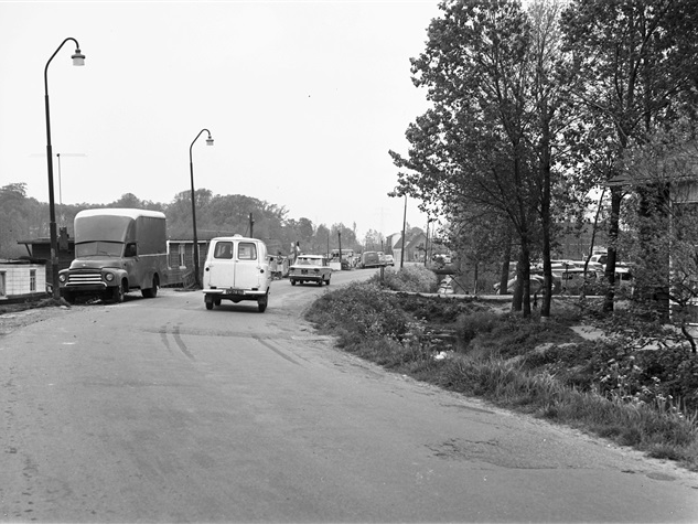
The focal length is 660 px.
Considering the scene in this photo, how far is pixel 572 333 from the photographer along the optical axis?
1628 cm

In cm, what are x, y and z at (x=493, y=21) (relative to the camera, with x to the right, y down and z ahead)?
(376, -626, 1730)

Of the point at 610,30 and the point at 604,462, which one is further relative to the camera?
the point at 610,30

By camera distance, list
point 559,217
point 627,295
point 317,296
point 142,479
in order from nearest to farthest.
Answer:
point 142,479 < point 627,295 < point 559,217 < point 317,296

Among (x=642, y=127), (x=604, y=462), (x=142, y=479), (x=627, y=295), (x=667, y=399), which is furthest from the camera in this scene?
(x=642, y=127)

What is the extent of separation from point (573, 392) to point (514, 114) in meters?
10.2

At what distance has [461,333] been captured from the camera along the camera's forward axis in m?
20.3

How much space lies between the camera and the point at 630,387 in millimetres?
9570

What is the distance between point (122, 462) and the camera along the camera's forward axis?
5.57 m

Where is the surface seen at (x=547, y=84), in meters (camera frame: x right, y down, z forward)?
(5.16, -4.62, 17.30)

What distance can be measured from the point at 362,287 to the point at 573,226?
13624 millimetres

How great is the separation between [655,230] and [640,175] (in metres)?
0.90

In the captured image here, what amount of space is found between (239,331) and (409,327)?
17.3 ft

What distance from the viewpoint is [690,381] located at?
9.46 m

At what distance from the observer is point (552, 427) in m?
8.01

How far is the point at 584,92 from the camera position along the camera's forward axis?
16.8 metres

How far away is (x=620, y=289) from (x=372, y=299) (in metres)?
14.5

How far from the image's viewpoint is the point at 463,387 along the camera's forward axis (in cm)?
1020

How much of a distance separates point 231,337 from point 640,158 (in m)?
8.95

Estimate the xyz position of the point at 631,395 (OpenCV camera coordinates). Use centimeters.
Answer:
(392, 185, 924)

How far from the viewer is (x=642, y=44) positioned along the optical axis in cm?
1646

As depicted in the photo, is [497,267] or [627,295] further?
[497,267]

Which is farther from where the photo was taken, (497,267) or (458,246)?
(497,267)
